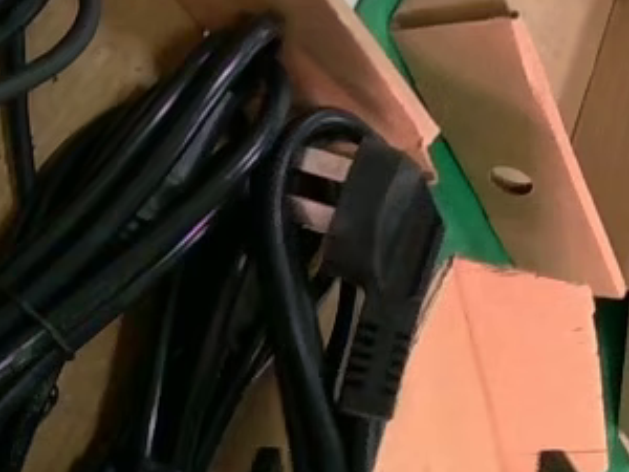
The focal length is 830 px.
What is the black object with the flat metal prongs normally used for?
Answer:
Connecting a device to mains power
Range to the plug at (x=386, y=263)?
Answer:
Its depth is about 181 millimeters.
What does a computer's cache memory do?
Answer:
It keeps frequently used data close to the processor so it can be reached quickly.
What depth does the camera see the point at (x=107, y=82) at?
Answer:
I'd estimate 217 millimeters.
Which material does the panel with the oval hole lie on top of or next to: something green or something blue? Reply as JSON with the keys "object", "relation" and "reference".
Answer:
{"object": "panel with the oval hole", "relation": "next to", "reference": "green material"}
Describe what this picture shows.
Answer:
Bundled black cables, one ending in a power plug, lie beside pieces of cardboard with some green material visible behind them.
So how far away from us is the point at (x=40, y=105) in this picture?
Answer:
About 202 millimeters.
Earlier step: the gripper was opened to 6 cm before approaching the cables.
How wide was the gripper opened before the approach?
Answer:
6 cm
